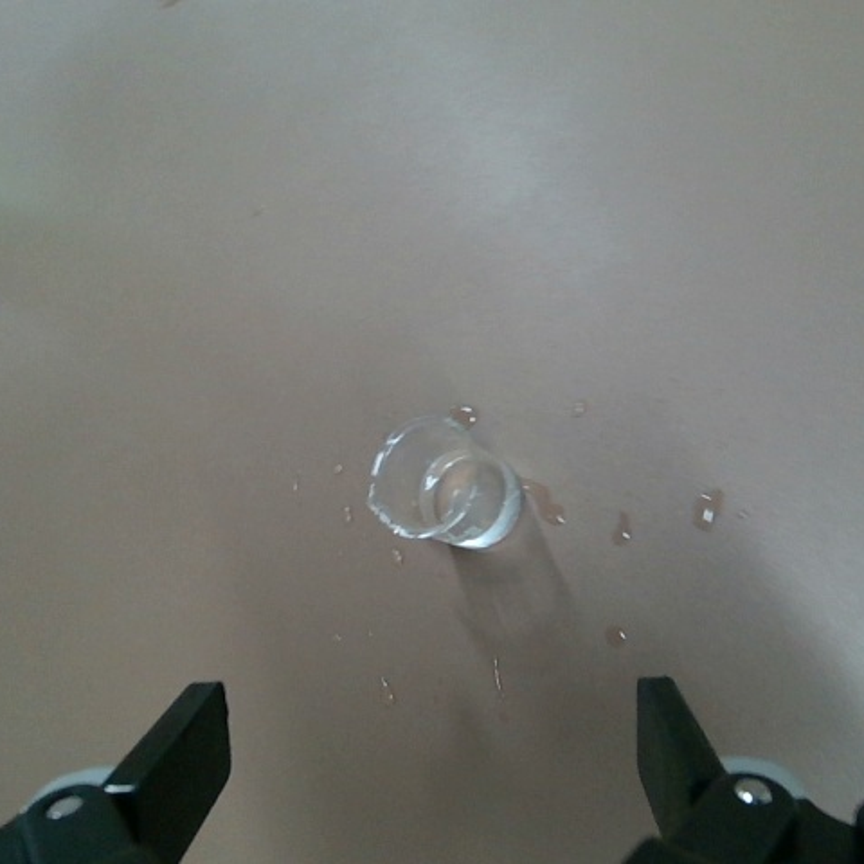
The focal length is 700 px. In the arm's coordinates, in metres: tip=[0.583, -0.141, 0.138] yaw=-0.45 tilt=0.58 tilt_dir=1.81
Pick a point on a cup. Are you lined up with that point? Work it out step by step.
Cup: pixel (438, 486)
Spot straight below the gripper: (590, 676)
Offset right in the image ~ -0.069 m
Offset up in the image ~ 0.089 m
Image right, in the arm's axes = (cos(yaw), sin(yaw)) = (cos(-0.45), sin(-0.45)) = (0.900, -0.435)
Image up, in the arm's axes = (-sin(yaw), cos(yaw)) = (0.435, 0.900)
Move = offset right * image right + offset up * image up = -0.069 * (0.900, -0.435) + 0.089 * (0.435, 0.900) = (-0.023, 0.110) m
Goal = tip + move = (0.583, -0.141) + (-0.023, 0.110) = (0.560, -0.031) m
Length of the move = sqrt((-0.023)**2 + 0.110**2) = 0.112 m
Lined up (within 0.02 m)? 0.112 >= 0.02, so no
